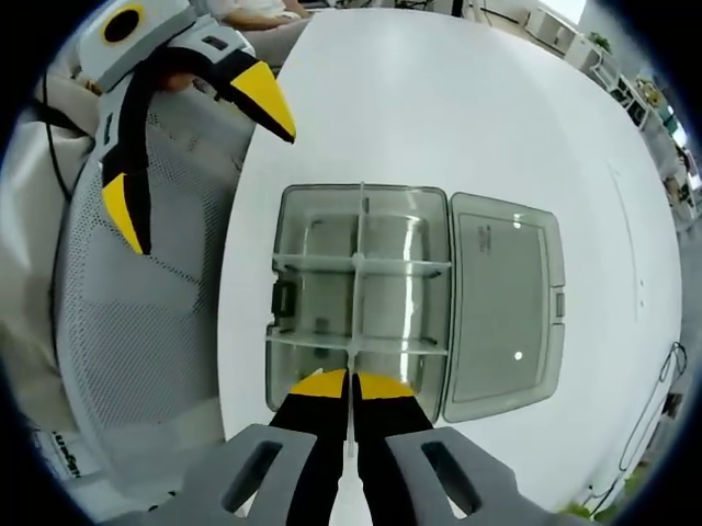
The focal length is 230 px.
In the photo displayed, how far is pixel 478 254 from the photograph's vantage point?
0.498ft

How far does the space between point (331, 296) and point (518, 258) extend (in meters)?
0.156

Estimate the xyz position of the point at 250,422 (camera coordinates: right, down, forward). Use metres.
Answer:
(-0.099, 0.152, 0.175)

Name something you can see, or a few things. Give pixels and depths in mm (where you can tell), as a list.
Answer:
- open plastic box [283,318]: 154 mm
- clear divider [359,235]
- white table [439,99]: 214 mm

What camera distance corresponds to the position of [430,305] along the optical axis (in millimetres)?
174

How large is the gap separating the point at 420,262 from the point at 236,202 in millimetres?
193

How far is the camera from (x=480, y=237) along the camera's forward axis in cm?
15.4

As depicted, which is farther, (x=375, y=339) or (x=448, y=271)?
(x=375, y=339)

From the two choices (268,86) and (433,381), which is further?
(433,381)

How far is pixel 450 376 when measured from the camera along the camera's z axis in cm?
13.2

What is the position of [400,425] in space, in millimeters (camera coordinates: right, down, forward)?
(16, 51, 61)

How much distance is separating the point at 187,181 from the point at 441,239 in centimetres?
25.5

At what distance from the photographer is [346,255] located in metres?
0.191

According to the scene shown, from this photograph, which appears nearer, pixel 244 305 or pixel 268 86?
pixel 268 86

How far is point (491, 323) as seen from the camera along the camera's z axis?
0.143m

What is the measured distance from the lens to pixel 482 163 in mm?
194

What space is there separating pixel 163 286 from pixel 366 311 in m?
0.200

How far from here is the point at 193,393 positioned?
0.570ft
